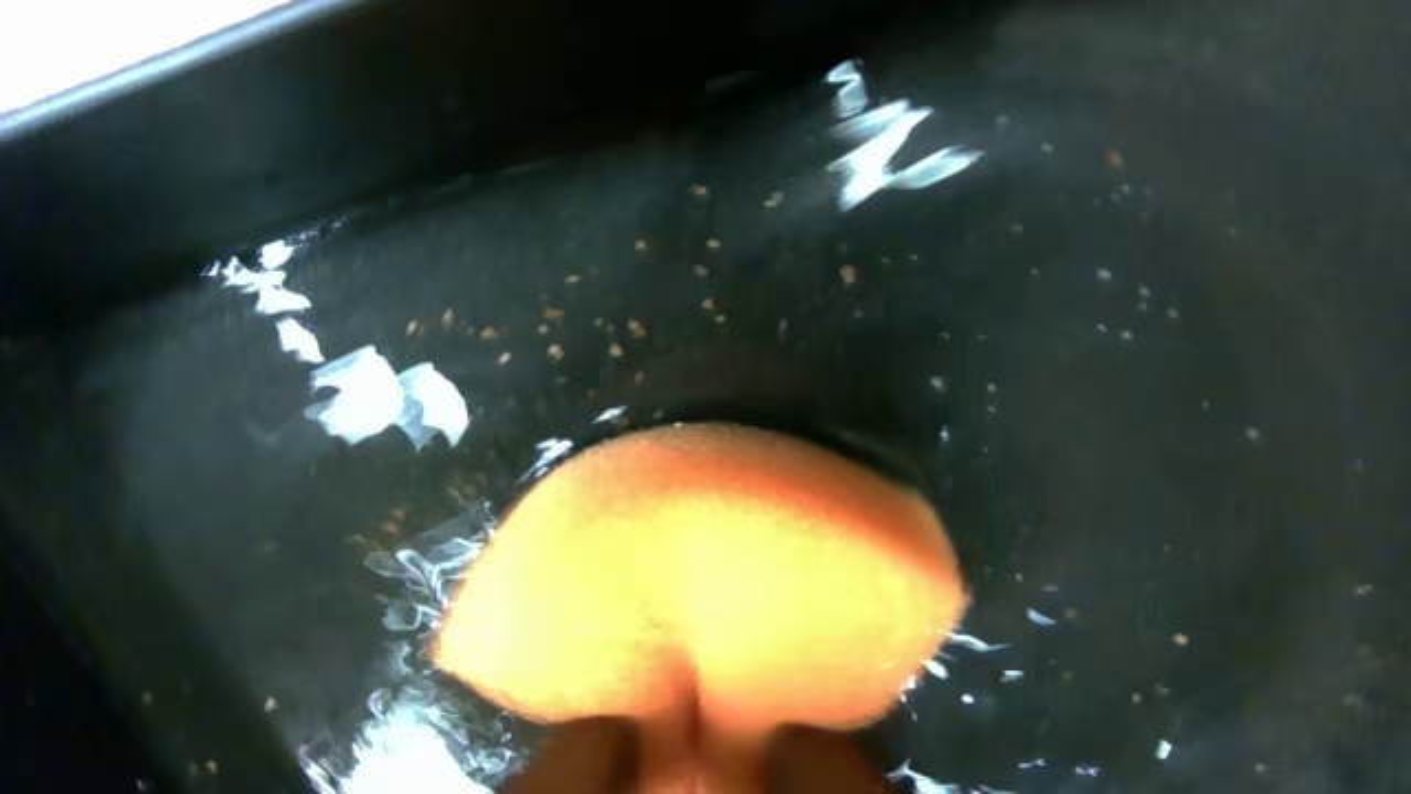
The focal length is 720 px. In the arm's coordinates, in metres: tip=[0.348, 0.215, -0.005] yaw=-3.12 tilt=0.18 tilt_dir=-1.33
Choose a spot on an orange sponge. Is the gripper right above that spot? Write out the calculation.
Orange sponge: at (713, 594)
Where the gripper would land: (701, 630)
Error right in the picture ≈ 0.001 m
Error up in the picture ≈ 0.017 m
Picture right, in the arm's axes = (cos(yaw), sin(yaw)) = (cos(-3.12), sin(-3.12)) = (-1.000, -0.022)
Picture up, in the arm's axes = (-sin(yaw), cos(yaw)) = (0.022, -1.000)
Move = error right × picture right + error up × picture up = 0.001 × (-1.000, -0.022) + 0.017 × (0.022, -1.000) = (-0.001, -0.017) m
Goal = tip + move = (0.348, 0.215) + (-0.001, -0.017) = (0.347, 0.198) m
Distance to move = √((-0.001)² + (-0.017)²) = 0.017 m
Lined up (within 0.02 m)? 0.017 < 0.02, so yes
